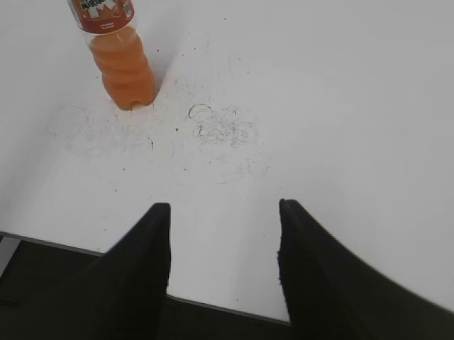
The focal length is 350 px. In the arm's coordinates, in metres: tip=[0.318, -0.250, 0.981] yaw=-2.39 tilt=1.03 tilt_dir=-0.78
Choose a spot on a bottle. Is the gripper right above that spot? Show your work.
Bottle: at (108, 21)
Where the gripper would land: (237, 328)
Error right in the image: about -0.105 m
Error up in the image: about 0.233 m
Image right, in the arm's axes = (cos(yaw), sin(yaw)) = (cos(-2.39), sin(-2.39)) = (-0.731, -0.683)
Image up, in the arm's axes = (-sin(yaw), cos(yaw)) = (0.683, -0.731)
Move = error right * image right + error up * image up = -0.105 * (-0.731, -0.683) + 0.233 * (0.683, -0.731) = (0.236, -0.099) m
Goal = tip + move = (0.318, -0.250) + (0.236, -0.099) = (0.554, -0.349) m
Distance to move = sqrt(0.236^2 + (-0.099)^2) = 0.256 m
Lined up (within 0.02 m)? 0.256 >= 0.02, so no
